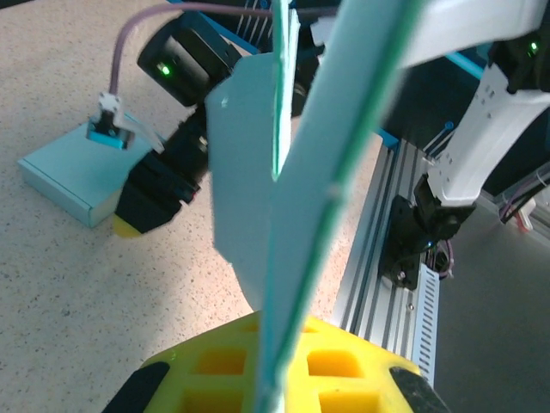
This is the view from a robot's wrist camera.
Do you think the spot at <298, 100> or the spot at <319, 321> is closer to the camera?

spot at <319, 321>

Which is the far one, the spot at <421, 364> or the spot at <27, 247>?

spot at <421, 364>

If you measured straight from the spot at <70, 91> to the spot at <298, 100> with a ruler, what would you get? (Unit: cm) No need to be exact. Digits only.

41

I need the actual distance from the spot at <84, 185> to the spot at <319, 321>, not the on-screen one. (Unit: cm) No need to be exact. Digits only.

39

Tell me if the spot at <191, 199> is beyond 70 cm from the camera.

No

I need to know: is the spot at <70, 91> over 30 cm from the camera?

Yes

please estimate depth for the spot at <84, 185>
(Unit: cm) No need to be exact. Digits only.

39

